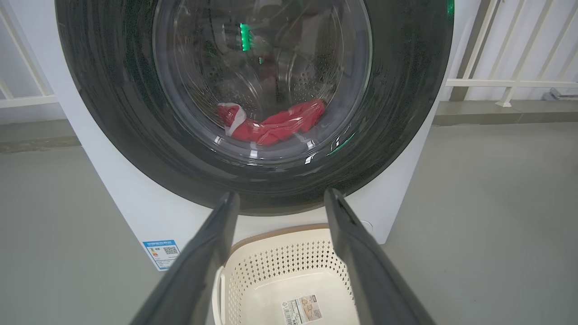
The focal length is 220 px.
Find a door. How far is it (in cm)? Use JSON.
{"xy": [113, 90], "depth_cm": 26.9}
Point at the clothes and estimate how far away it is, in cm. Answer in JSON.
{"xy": [271, 126], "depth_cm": 43.7}
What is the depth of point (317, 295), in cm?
47.7
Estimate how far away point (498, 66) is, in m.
1.106
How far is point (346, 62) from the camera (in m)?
0.348
